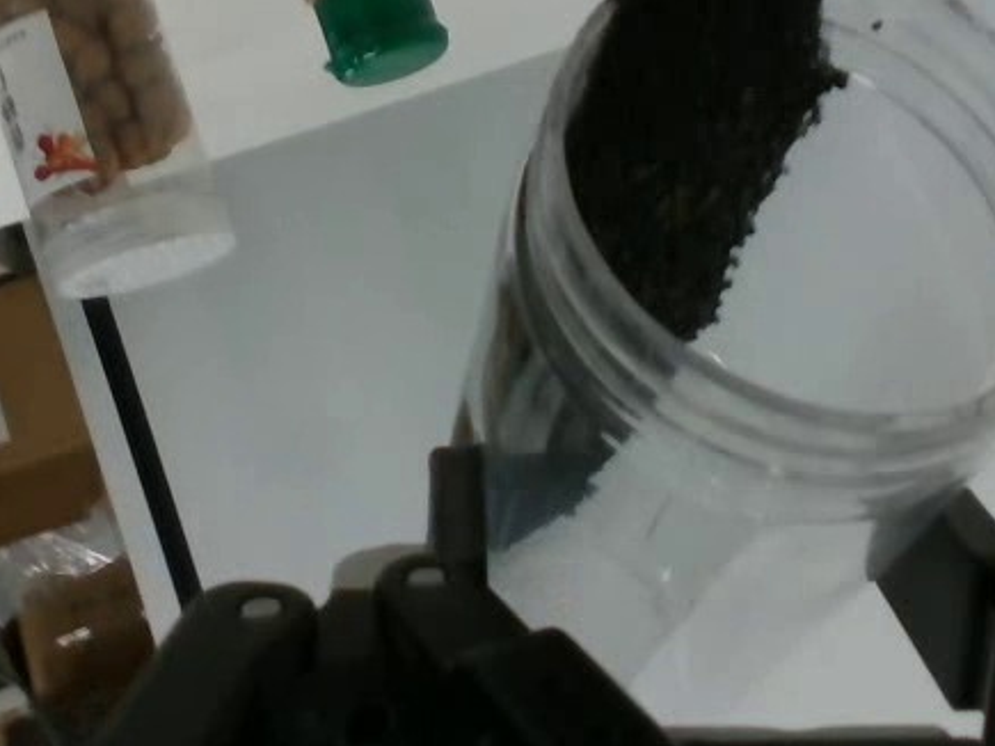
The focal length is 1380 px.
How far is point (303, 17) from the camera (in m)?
0.64
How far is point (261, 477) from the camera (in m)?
1.11
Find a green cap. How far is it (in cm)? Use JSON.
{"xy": [385, 33], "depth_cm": 39.4}
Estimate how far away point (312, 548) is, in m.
1.11
